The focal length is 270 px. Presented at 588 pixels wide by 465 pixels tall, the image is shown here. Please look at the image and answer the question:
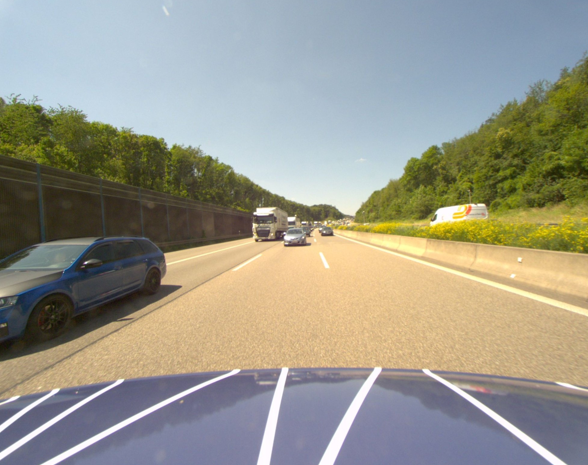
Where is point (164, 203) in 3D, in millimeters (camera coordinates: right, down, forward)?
(-11671, -2593, 24234)

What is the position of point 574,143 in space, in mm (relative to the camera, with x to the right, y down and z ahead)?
(33428, -10565, 33870)

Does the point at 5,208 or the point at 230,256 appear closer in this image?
the point at 5,208

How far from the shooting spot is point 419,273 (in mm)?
8930

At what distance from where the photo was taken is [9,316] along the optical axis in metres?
3.51

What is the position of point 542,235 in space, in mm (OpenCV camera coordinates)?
(5974, 83, 6846)

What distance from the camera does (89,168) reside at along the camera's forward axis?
43853 millimetres

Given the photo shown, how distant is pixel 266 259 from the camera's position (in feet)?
46.3

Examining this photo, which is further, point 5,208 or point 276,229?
point 276,229

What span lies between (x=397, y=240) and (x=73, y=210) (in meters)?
18.0

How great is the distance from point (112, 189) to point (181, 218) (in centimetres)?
938

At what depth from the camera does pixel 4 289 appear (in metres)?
3.80

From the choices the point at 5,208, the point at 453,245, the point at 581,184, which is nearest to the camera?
the point at 453,245

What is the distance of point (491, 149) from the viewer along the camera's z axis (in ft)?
176

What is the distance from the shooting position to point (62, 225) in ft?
45.0

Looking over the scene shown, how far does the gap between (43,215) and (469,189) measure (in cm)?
7133

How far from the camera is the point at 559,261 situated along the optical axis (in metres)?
5.78

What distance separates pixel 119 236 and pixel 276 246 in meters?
11.9

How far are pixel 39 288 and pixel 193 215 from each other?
2688cm

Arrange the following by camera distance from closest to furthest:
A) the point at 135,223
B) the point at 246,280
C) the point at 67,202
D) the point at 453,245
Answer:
the point at 246,280 < the point at 453,245 < the point at 67,202 < the point at 135,223

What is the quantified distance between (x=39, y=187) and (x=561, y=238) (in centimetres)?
1933

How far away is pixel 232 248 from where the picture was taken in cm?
2240
